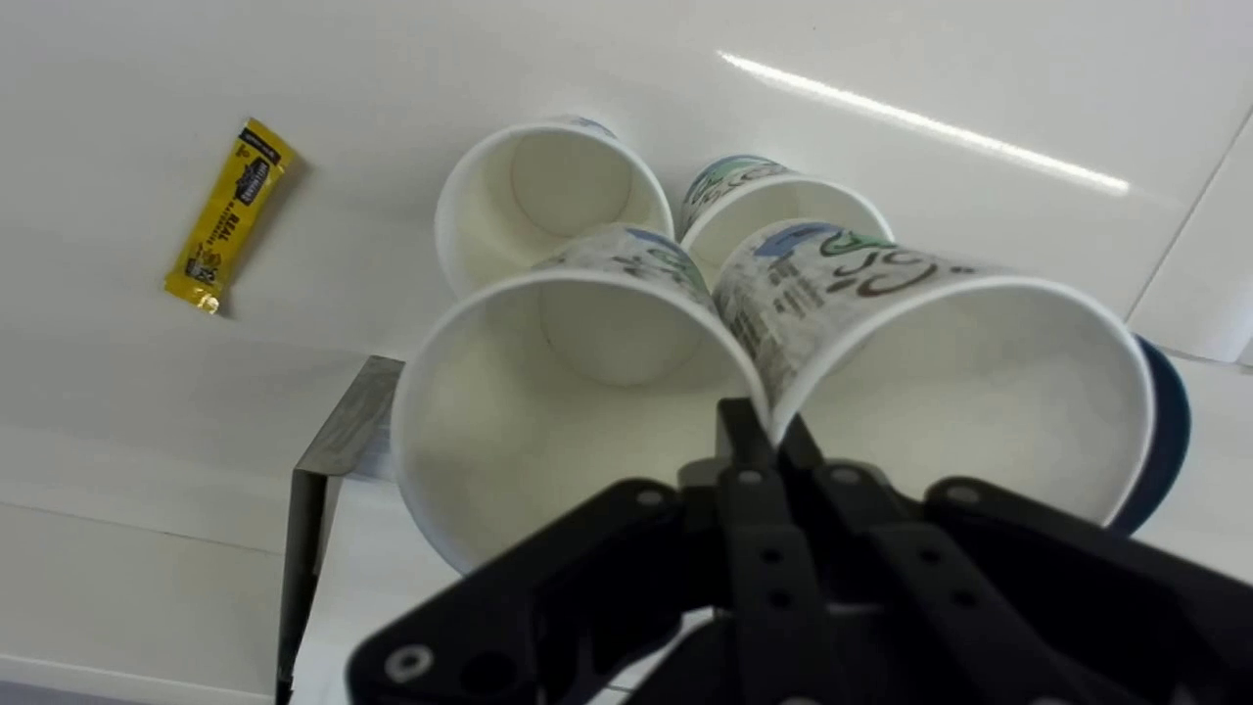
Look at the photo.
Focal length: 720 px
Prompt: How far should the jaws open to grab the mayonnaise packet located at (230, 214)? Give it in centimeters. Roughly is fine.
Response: 3

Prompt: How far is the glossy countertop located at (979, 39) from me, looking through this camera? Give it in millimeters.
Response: 338

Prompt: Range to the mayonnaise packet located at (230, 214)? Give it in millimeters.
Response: 363

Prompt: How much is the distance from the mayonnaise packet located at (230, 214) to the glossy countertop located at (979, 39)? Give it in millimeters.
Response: 375

